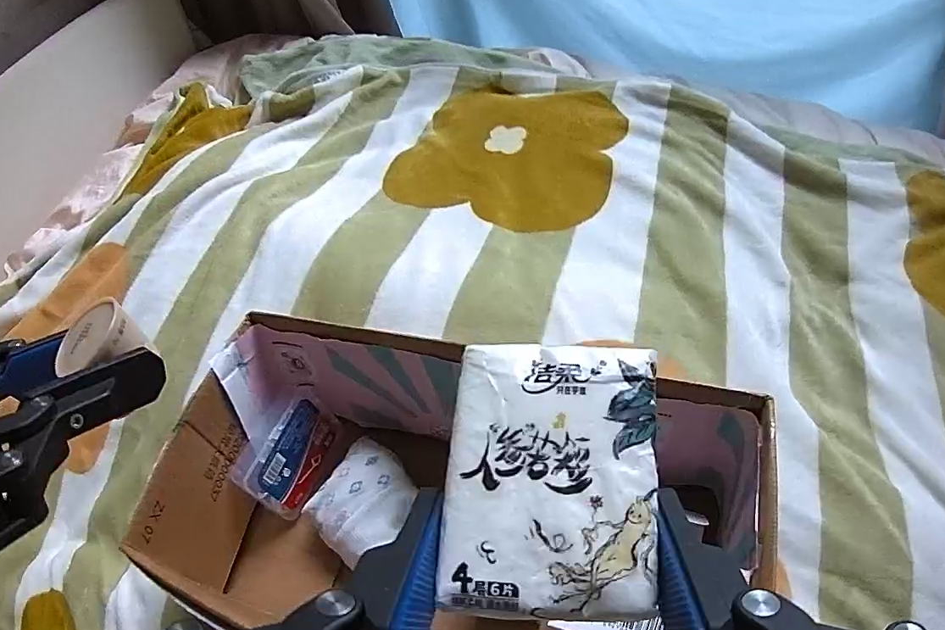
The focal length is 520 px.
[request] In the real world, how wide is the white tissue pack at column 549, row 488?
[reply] approximately 44 mm
